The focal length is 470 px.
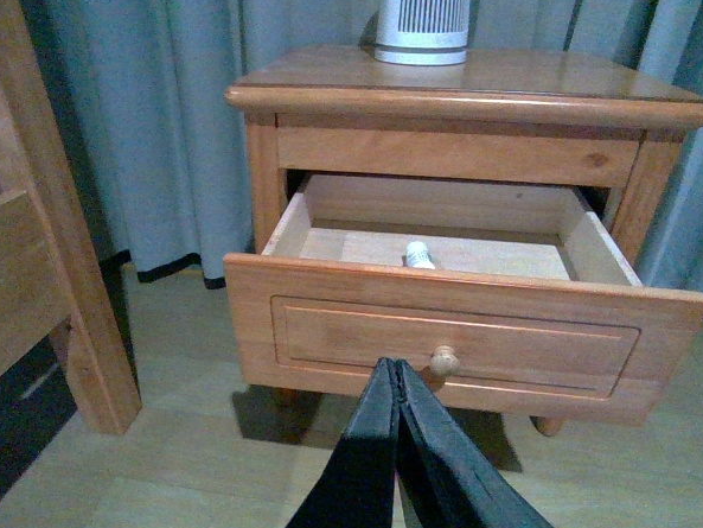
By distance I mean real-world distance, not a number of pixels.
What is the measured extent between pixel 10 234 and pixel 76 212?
89 mm

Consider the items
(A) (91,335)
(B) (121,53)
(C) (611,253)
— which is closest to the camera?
(C) (611,253)

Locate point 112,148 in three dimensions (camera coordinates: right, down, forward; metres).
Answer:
(-0.433, -0.208, 0.851)

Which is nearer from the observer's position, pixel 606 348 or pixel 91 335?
pixel 606 348

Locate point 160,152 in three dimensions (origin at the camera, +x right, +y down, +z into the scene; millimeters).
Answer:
(-369, -215, 912)

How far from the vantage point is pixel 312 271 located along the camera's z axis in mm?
377

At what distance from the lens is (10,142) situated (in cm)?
47.2

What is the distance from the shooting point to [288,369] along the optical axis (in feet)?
1.43

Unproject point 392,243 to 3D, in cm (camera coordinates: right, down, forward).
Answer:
(5.2, -2.5, 60.3)

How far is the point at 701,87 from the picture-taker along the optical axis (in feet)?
2.31

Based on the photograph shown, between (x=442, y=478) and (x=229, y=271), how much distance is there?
1.111 feet

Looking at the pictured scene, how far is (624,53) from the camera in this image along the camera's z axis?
0.78 metres

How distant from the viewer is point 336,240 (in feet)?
2.00

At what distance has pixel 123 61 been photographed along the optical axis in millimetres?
786

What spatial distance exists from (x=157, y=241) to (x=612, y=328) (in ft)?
2.90

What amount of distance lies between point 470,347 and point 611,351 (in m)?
0.11

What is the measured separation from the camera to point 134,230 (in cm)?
94.0

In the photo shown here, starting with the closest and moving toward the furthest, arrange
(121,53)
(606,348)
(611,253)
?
(606,348), (611,253), (121,53)

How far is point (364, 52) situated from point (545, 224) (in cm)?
37.8

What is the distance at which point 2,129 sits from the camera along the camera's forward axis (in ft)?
1.53

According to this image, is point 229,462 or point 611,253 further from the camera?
point 229,462

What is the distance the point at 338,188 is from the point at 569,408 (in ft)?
1.25

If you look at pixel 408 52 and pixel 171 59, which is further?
pixel 171 59
